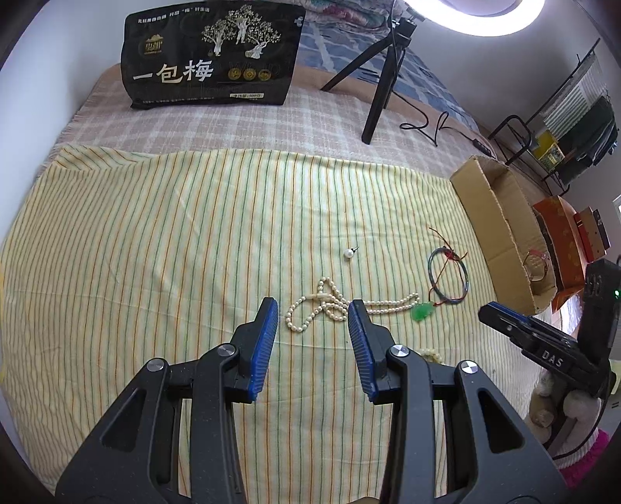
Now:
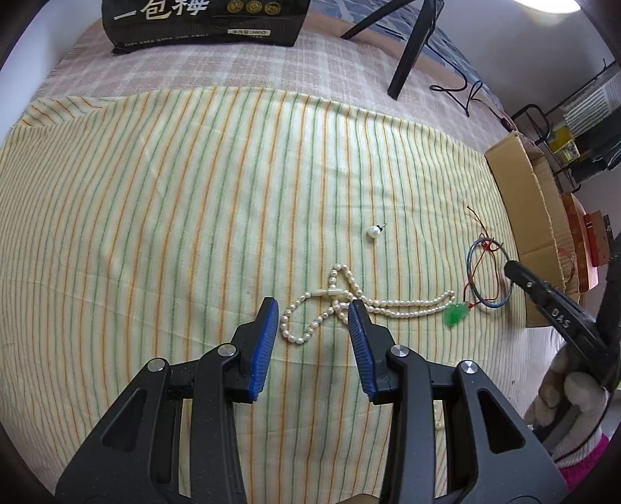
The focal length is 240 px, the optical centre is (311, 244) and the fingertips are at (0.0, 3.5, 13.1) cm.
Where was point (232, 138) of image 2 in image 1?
[244, 191]
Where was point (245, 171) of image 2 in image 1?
[256, 216]
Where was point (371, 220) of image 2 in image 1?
[347, 245]
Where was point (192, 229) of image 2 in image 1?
[222, 257]
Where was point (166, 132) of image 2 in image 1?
[194, 186]
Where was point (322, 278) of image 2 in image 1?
[313, 287]
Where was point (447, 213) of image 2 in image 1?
[410, 234]
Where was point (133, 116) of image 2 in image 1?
[166, 172]
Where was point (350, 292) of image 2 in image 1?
[333, 295]
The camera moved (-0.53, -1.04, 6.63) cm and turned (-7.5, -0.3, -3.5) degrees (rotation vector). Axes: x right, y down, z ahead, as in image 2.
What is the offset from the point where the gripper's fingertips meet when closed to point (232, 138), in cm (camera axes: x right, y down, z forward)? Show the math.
In image 1: (244, 191)
Lens distortion: too large to triangulate
Depth: about 14.6 cm
Right of the camera: about -5.4 cm
Down from the camera: about -7.2 cm
From the fingertips = (right, down, depth) - fingertips = (-5.4, -7.2, 14.6) - (0.0, 3.5, 13.1) = (-5.4, -10.7, 1.5) cm
Between the fingers? no
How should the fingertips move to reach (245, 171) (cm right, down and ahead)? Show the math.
In image 1: (256, 216)
Lens distortion: too large to triangulate
Depth: about 14.3 cm
Right of the camera: about -4.1 cm
Down from the camera: about -4.6 cm
From the fingertips = (right, down, depth) - fingertips = (-4.1, -4.6, 14.3) - (0.0, 3.5, 13.1) = (-4.1, -8.1, 1.2) cm
Between the fingers? no
